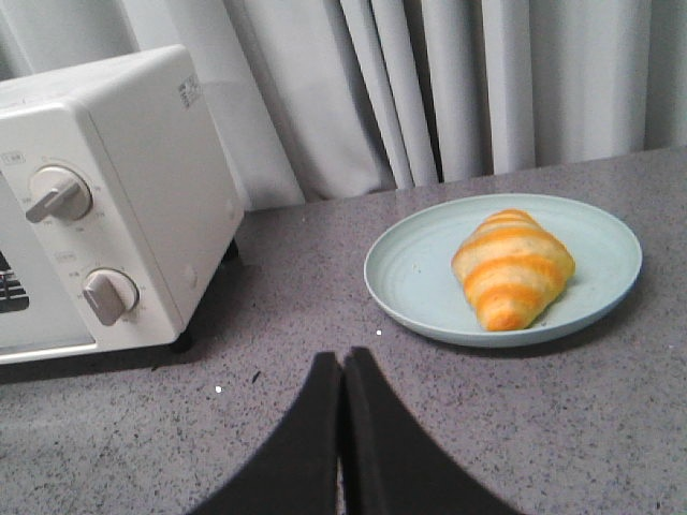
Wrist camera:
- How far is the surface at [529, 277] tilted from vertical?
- about 49°
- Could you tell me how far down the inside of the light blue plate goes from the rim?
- about 1 inch
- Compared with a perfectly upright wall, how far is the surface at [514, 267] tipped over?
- about 66°
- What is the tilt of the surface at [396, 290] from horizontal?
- about 18°
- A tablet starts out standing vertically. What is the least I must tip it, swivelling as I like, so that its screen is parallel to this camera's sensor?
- about 29°
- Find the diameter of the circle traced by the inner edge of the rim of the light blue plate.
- about 8 inches
